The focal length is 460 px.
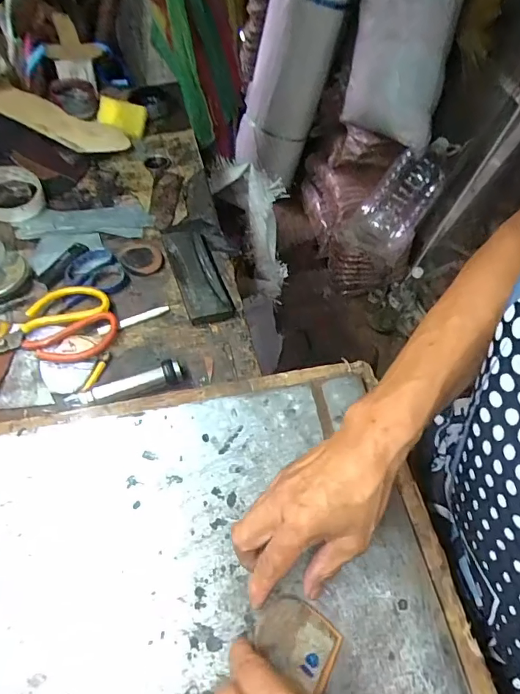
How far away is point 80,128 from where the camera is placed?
74.8cm

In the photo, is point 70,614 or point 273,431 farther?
point 273,431

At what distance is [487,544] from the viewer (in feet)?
1.014

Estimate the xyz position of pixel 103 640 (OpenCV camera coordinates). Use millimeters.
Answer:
(-117, 221, 345)

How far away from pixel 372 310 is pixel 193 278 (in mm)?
1240

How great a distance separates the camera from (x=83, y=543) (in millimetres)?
383

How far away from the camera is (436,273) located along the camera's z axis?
172.1 centimetres

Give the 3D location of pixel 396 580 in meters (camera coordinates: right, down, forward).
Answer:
(0.109, 0.187, 0.368)

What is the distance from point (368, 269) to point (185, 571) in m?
1.430

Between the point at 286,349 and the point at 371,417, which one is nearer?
the point at 371,417

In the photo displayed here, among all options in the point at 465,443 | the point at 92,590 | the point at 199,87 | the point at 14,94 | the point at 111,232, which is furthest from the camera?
the point at 199,87

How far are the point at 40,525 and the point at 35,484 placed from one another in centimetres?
3.7

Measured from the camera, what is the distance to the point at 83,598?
0.360m

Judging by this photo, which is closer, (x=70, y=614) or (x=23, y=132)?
(x=70, y=614)

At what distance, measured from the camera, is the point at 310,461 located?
0.345 meters

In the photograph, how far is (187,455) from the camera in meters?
0.424

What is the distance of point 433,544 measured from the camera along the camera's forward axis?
15.37 inches

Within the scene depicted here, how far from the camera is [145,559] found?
37.7 cm

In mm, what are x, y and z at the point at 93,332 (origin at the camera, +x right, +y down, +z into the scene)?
(-192, -17, 526)

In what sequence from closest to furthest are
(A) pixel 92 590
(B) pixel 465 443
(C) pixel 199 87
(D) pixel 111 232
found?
1. (B) pixel 465 443
2. (A) pixel 92 590
3. (D) pixel 111 232
4. (C) pixel 199 87

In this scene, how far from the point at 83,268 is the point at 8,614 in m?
0.380

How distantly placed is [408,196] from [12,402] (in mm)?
1472

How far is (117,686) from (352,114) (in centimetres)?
182.0
